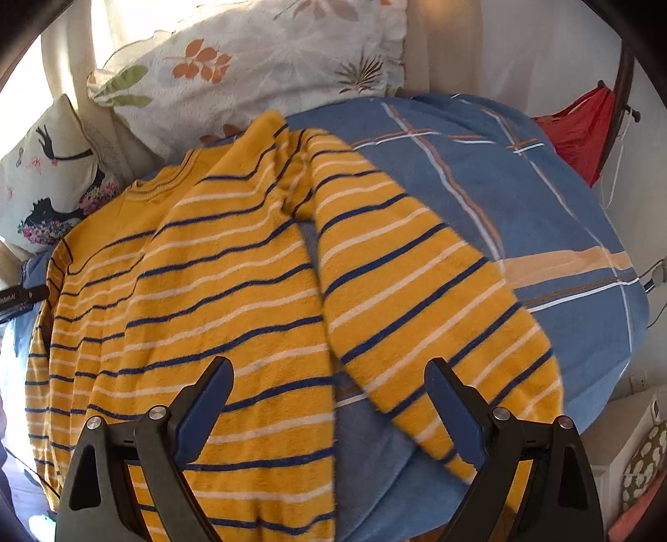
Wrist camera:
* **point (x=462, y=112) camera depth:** 0.282 m
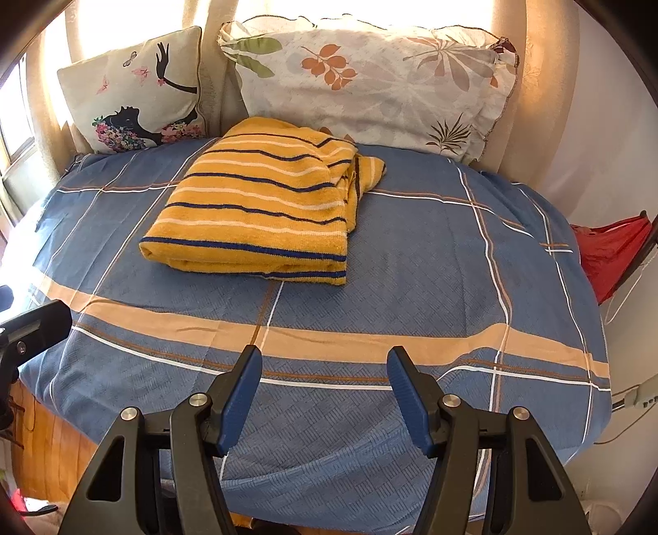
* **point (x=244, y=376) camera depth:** 0.089 m
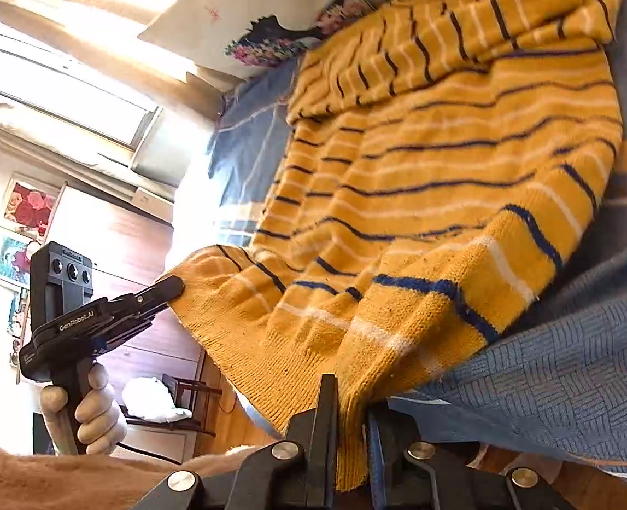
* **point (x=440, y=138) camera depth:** 0.231 m
